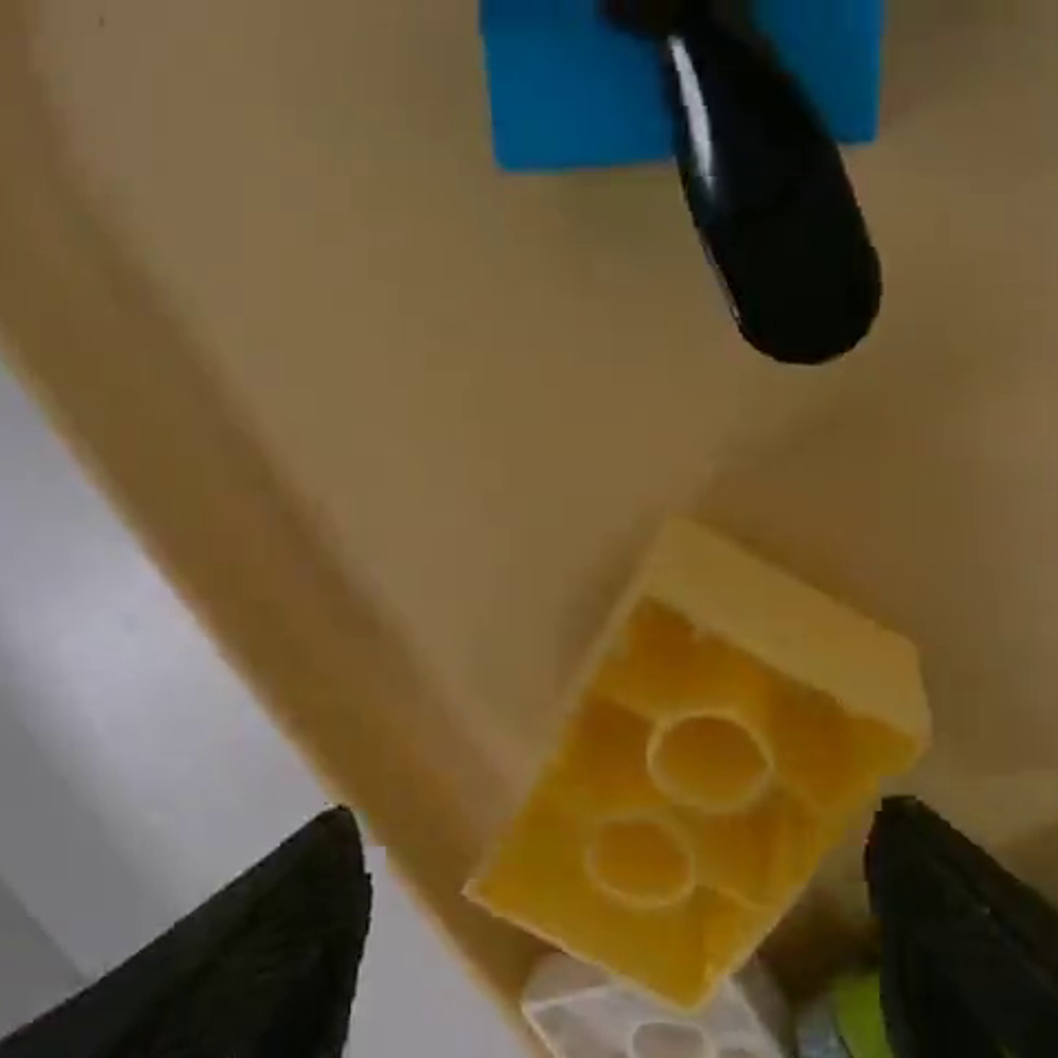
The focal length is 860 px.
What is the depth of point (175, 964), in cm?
6.1
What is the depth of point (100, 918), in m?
0.159
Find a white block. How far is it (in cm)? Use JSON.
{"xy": [642, 1019], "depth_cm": 11.9}
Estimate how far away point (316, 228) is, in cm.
10.3
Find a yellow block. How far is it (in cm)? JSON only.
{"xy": [708, 761], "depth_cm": 9.5}
